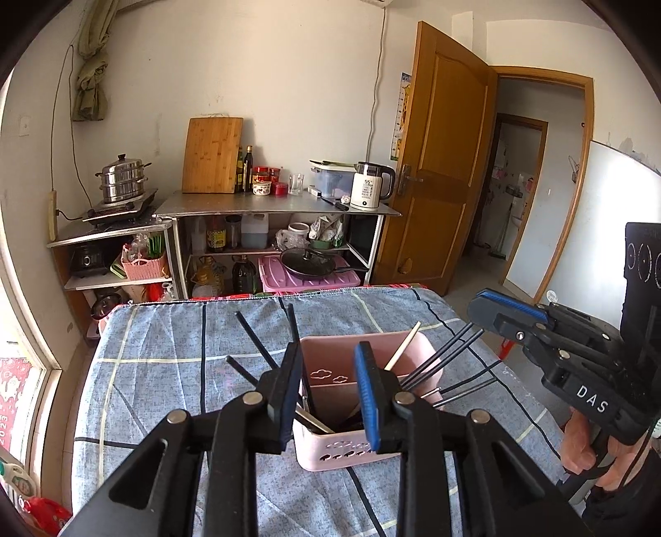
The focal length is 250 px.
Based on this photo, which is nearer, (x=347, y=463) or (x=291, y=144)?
(x=347, y=463)

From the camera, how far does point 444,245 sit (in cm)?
169.7

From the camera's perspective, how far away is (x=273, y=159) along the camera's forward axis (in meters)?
1.33

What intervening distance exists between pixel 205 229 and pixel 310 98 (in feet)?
3.19

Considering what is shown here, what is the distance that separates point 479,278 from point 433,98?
2.10m

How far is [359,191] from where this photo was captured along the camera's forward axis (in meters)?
1.18

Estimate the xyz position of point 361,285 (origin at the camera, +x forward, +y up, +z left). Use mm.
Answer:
(1491, -6, -204)

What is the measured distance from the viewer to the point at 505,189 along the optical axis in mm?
2883

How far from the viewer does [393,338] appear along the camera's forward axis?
0.902 feet

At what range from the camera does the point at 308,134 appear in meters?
1.32

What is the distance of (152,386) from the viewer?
0.29 m

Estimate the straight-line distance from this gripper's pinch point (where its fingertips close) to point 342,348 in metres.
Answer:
0.14

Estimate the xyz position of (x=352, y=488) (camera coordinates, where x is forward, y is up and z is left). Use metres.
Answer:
(0.224, -0.238, -0.030)

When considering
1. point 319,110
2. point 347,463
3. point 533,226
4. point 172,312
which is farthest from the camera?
point 533,226

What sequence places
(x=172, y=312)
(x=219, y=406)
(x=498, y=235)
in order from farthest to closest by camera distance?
(x=498, y=235), (x=172, y=312), (x=219, y=406)

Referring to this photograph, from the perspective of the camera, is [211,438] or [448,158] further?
[448,158]

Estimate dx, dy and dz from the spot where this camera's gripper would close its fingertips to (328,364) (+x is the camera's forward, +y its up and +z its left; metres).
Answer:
(0.136, -0.052, -0.002)

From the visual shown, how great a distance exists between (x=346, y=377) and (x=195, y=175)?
135.0 cm

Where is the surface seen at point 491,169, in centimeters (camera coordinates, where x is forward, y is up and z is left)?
(261.3, 152.9, -220.3)

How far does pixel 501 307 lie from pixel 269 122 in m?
1.49

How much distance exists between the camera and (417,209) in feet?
4.73

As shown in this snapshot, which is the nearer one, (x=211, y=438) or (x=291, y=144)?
(x=211, y=438)

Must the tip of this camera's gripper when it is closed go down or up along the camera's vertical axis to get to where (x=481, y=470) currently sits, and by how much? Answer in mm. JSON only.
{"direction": "down", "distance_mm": 17}

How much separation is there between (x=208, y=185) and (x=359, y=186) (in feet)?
2.67

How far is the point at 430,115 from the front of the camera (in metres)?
1.12

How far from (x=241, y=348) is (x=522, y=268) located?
9.723ft

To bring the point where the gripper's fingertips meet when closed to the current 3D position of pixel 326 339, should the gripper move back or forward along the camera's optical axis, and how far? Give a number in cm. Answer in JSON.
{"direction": "forward", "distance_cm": 12.6}
